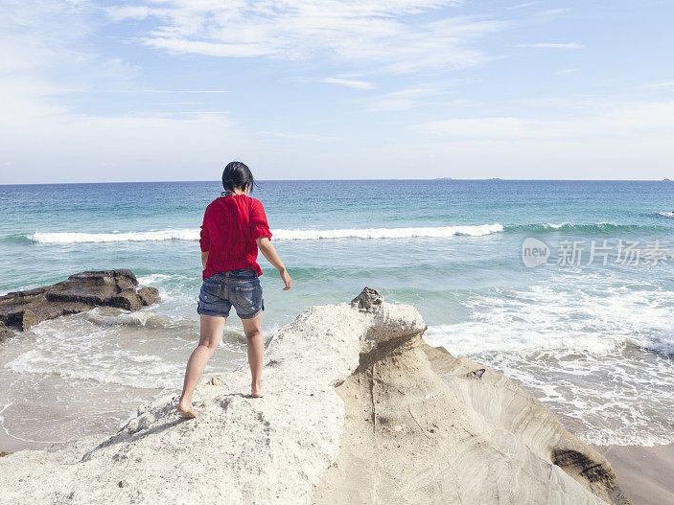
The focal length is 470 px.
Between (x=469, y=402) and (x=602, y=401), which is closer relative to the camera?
(x=469, y=402)

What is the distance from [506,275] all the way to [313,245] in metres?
9.19

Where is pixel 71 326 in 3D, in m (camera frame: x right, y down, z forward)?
(-5.42, 1.51, 9.72)

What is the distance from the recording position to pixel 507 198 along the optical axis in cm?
5485

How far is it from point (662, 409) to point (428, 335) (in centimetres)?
380

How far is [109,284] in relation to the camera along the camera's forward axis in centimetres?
1219

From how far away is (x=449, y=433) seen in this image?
355 centimetres

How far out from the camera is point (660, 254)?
1818cm

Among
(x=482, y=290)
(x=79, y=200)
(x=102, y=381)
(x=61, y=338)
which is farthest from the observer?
(x=79, y=200)

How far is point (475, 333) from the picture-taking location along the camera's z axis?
28.5 feet

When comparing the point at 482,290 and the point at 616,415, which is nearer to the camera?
the point at 616,415

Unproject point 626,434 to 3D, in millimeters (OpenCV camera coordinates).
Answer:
(3273, 2058, 5184)

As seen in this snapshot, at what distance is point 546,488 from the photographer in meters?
3.03

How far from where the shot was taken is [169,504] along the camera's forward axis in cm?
218

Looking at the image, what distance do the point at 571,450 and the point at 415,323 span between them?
1.68m

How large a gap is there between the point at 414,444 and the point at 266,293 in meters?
8.87

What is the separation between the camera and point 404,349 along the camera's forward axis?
4381mm

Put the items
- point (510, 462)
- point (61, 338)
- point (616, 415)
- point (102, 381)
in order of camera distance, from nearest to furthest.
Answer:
point (510, 462) → point (616, 415) → point (102, 381) → point (61, 338)

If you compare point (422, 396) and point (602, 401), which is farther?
point (602, 401)

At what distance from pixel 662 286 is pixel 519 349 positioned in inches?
282

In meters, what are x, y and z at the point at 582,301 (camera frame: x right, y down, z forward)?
(5.82, 1.16, 10.91)

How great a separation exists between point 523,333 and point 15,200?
59.5 m

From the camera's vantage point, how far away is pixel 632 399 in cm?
606
